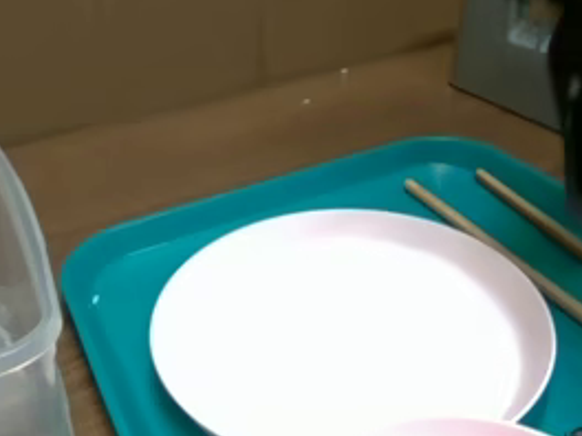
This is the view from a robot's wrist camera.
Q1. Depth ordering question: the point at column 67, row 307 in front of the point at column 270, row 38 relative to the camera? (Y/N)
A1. Y.

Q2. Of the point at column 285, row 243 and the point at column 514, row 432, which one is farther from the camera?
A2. The point at column 285, row 243.

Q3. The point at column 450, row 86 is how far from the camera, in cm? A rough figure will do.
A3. 65 cm.

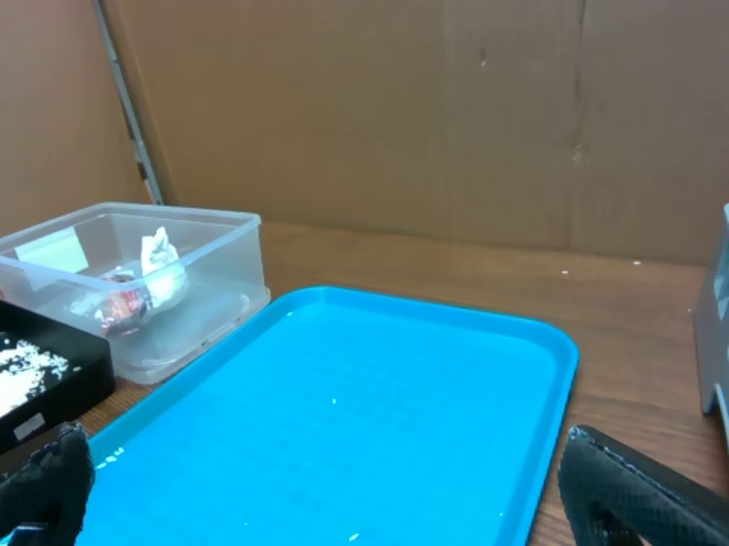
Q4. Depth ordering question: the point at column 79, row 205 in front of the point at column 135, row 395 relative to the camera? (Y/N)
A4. N.

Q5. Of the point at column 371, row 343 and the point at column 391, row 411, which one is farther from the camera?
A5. The point at column 371, row 343.

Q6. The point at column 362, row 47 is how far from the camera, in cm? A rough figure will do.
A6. 63 cm.

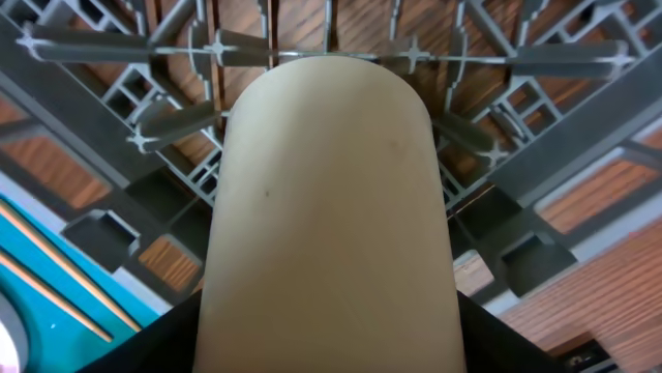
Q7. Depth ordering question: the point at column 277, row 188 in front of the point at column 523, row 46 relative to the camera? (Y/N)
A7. Y.

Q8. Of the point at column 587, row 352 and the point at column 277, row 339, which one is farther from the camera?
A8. The point at column 587, row 352.

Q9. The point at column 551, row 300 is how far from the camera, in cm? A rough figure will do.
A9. 27 cm.

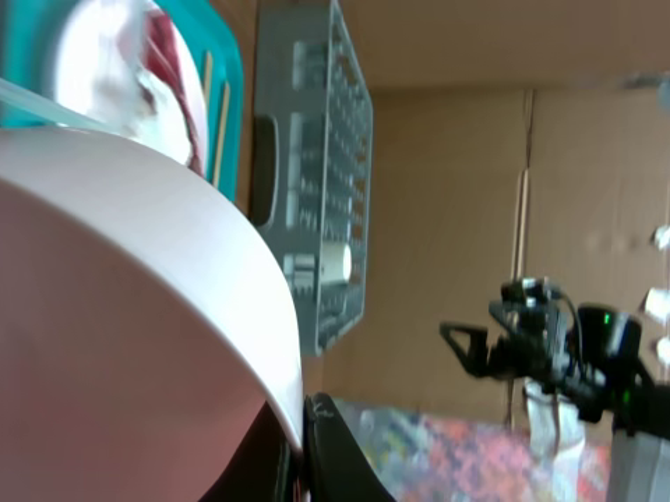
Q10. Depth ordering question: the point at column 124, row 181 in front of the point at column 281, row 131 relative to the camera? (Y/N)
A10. Y.

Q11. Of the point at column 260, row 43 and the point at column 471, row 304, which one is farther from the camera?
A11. The point at column 471, row 304.

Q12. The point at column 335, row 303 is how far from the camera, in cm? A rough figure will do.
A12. 83 cm.

